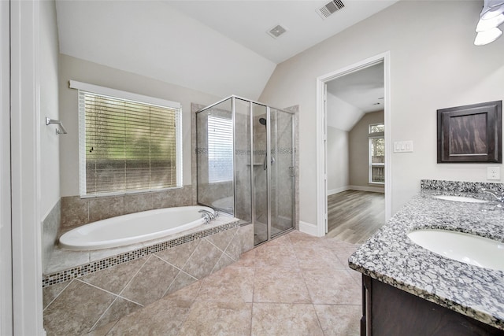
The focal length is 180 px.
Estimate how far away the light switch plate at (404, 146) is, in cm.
186.2
